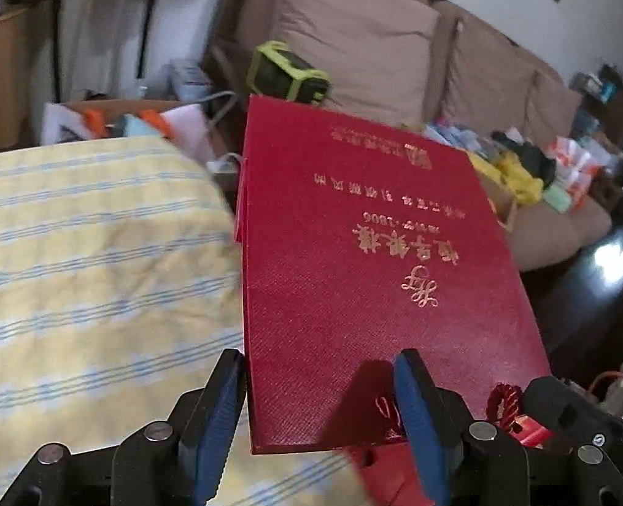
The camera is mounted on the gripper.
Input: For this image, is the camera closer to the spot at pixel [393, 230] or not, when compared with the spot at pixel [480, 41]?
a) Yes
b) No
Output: a
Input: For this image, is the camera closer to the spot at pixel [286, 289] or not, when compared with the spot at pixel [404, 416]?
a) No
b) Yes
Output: a
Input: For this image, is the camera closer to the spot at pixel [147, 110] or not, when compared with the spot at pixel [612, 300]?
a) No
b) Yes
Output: b
